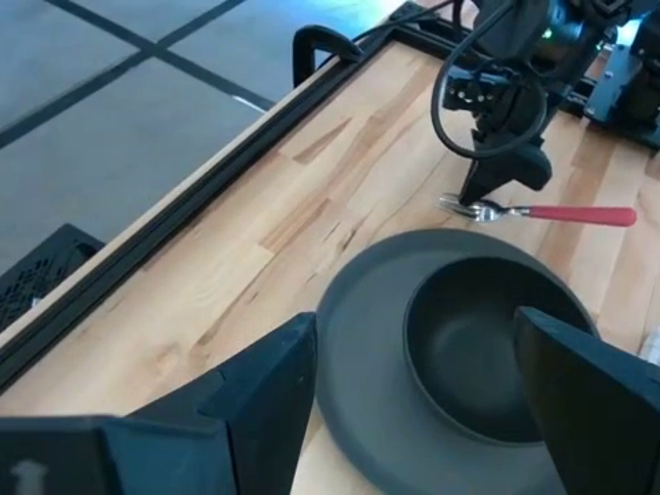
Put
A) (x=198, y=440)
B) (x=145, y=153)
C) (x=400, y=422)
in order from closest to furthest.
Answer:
1. (x=198, y=440)
2. (x=400, y=422)
3. (x=145, y=153)

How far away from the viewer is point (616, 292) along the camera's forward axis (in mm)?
435

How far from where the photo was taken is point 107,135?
1817mm

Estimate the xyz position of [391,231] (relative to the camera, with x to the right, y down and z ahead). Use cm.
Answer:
(6.7, -1.7, 47.4)

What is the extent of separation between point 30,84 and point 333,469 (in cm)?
222.4

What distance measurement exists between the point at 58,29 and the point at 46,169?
36.30 inches

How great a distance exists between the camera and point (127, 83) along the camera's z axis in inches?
78.72

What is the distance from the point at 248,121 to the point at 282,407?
1.90 metres

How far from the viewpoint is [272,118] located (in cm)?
54.8

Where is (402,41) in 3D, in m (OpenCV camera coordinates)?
(0.112, -0.314, 0.674)

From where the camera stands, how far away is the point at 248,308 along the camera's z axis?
0.42 meters

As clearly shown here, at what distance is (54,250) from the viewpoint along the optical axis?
774 millimetres

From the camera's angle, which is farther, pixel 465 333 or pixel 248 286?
pixel 248 286

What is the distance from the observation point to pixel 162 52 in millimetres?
2129

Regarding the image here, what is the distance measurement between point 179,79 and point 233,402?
220.3 centimetres

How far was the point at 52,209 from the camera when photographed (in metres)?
1.61

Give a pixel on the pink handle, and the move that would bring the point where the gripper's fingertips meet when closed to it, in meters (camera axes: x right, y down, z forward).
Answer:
(589,215), offset (0.277, -0.058, 0.376)

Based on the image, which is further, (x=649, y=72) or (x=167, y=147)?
(x=167, y=147)
